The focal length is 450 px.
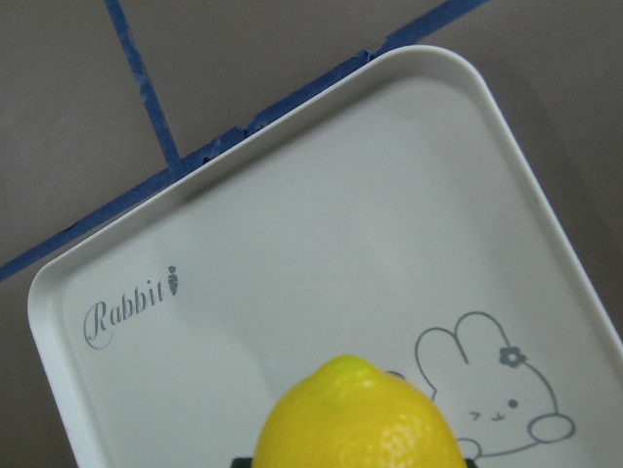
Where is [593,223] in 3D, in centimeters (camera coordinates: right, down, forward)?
(11.8, -0.4, 18.8)

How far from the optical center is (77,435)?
0.961 feet

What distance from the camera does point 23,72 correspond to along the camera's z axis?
1.029 feet

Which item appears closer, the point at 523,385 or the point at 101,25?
the point at 523,385

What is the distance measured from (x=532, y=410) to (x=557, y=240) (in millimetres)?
76

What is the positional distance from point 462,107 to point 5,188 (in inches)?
12.32

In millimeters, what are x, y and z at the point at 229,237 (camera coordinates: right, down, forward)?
(-46, 2, 254)

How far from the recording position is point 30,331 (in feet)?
1.045

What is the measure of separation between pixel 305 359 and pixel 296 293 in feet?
0.116

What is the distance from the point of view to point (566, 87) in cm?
19.1

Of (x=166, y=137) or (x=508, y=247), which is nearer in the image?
(x=508, y=247)

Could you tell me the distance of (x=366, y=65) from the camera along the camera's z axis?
21.0 cm

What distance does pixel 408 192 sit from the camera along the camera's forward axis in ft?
0.709

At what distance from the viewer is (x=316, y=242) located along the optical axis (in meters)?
0.235

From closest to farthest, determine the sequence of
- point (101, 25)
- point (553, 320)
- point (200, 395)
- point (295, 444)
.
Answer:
point (295, 444) → point (553, 320) → point (200, 395) → point (101, 25)

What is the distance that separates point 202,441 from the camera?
0.265 meters

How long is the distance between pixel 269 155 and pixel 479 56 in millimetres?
112

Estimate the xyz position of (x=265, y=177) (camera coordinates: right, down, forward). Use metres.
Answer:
(-0.025, -0.030, 0.245)

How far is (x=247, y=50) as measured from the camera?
0.248 m

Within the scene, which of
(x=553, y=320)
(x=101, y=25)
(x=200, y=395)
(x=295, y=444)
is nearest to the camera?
(x=295, y=444)

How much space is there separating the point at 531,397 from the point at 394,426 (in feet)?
0.295

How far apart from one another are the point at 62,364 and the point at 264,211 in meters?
0.181
